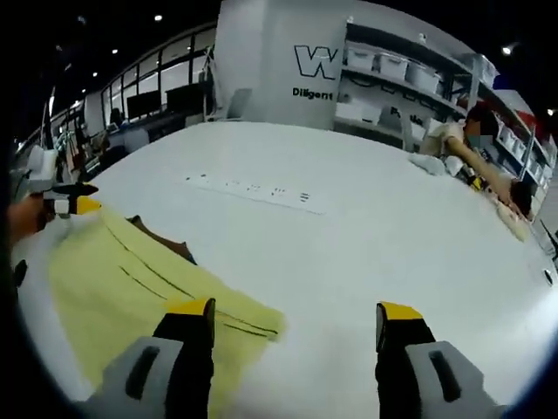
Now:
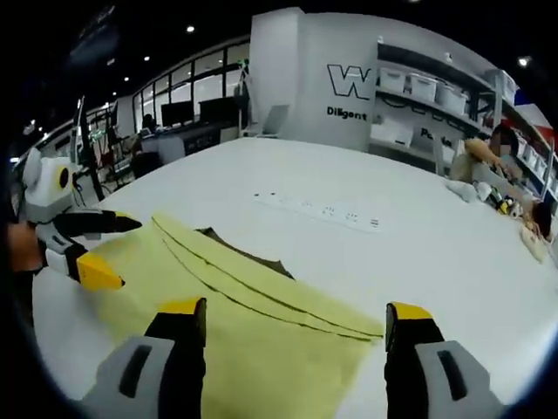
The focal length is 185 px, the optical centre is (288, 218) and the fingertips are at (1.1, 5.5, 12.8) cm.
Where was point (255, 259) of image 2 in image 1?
[165, 243]
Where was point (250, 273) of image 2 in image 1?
[157, 258]
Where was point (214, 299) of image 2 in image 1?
[127, 285]
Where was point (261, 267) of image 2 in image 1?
[169, 251]
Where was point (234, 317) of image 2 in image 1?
[141, 302]
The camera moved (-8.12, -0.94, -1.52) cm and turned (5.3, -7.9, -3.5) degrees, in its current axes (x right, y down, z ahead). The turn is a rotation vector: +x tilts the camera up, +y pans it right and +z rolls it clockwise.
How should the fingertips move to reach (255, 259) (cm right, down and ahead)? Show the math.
Match in image 1: (165, 243)
Lens distortion: too large to triangulate
Estimated depth ≈ 21.5 cm
Right of the camera ≈ -3.9 cm
Down from the camera ≈ 5.0 cm
Offset = (right, down, depth) − fingertips = (-3.9, 5.0, 21.5) − (1.1, 5.5, 12.8) = (-5.0, -0.5, 8.7) cm
Is that point where the fingertips would close? no
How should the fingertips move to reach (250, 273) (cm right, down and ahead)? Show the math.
Match in image 1: (157, 258)
Lens distortion: too large to triangulate
Estimated depth ≈ 18.6 cm
Right of the camera ≈ -4.0 cm
Down from the camera ≈ 5.8 cm
Offset = (right, down, depth) − fingertips = (-4.0, 5.8, 18.6) − (1.1, 5.5, 12.8) = (-5.1, 0.3, 5.8) cm
Is that point where the fingertips would close? no
